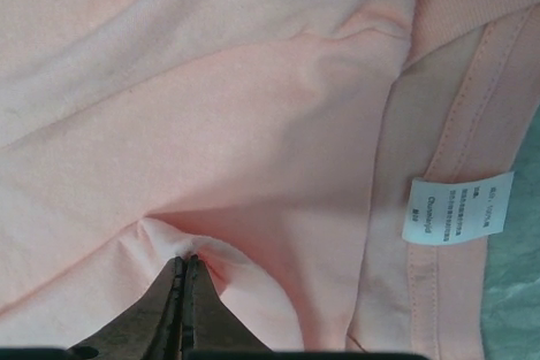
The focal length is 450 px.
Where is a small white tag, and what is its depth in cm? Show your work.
Location: (445, 214)
Edge pixels: (406, 213), (507, 207)
Apparent size = √((507 − 406)² + (213 − 207)²) = 101 px
Real size ≈ 3.5 cm
Depth = focal length × real size / apparent size = 450 × 3.5 / 101 = 15.6 cm
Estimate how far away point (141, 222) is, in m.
0.196
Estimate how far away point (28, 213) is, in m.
0.210
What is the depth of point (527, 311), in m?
0.181
